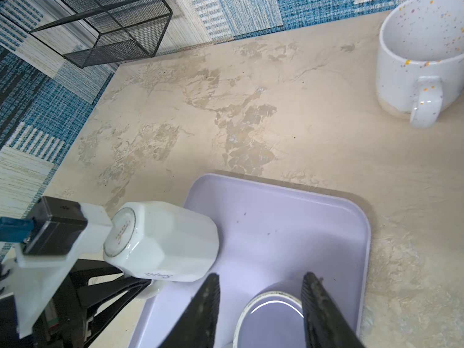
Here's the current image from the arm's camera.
On which side of the speckled mug at (437,33), left or right as the camera sees it, should a brace go so it doesn't tip when the gripper pushes it sideways? Answer: Right
To slide the speckled mug at (437,33) away from the centre of the photo, which side of it should you push on, right or left? Answer: Left
